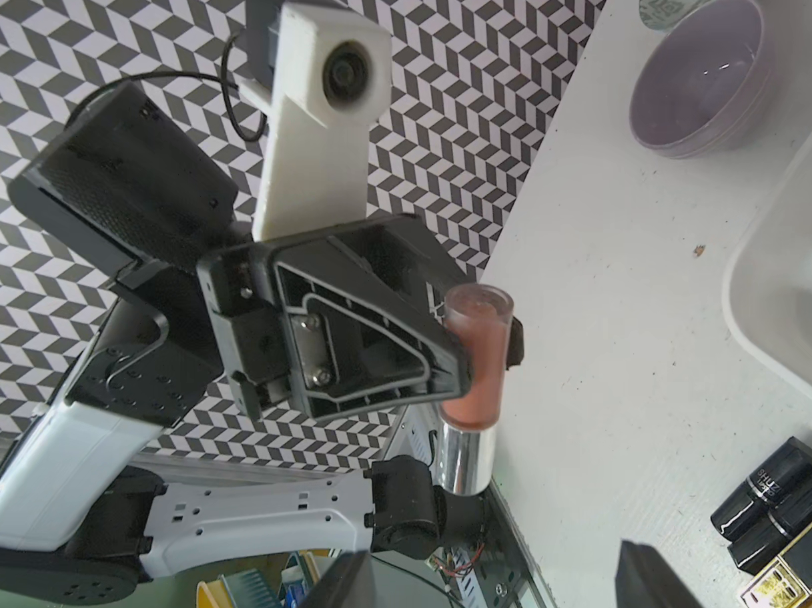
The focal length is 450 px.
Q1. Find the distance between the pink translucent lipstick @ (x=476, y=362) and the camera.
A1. I'd estimate 14.4 cm.

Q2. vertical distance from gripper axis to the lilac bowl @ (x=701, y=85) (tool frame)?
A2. A correction of 7.6 cm up.

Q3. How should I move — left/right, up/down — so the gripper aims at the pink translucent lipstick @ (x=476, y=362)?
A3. 0.0 cm left and 0.9 cm up in the end effector's frame.

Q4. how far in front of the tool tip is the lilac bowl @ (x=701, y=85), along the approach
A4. Around 37.6 cm to go.

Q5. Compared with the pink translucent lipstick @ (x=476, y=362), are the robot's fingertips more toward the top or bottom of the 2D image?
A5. The robot's fingertips are nearer the bottom of the 2D image than the pink translucent lipstick @ (x=476, y=362).

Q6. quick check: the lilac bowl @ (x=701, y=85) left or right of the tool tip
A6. Right, judging by the image.

